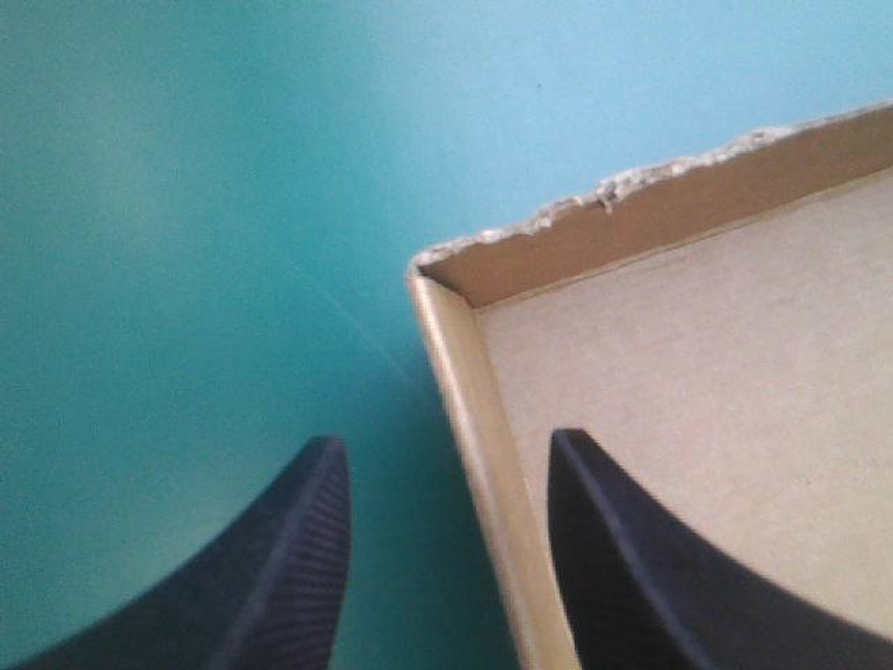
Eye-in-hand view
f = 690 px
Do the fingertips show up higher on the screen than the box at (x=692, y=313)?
No

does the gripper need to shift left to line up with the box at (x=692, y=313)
No

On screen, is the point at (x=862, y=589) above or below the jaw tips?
Below

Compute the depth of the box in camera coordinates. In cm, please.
22.0

